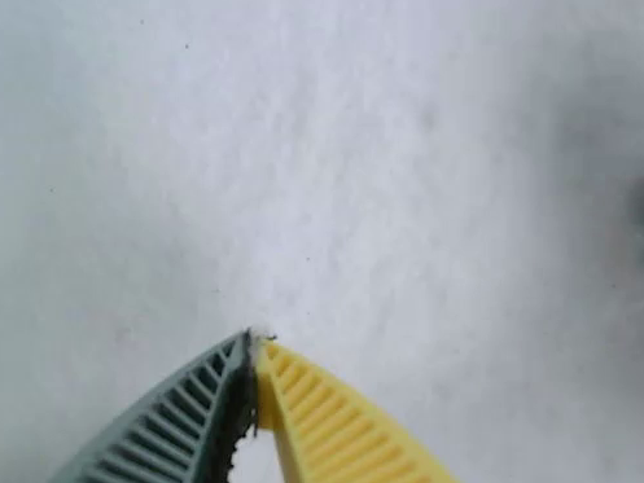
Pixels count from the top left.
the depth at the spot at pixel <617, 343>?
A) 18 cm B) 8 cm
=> A) 18 cm
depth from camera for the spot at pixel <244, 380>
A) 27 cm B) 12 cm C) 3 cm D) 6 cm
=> B) 12 cm
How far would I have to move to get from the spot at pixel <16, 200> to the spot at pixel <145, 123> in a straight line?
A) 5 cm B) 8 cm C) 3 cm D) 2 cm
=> A) 5 cm
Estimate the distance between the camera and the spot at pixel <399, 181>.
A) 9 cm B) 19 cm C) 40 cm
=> B) 19 cm
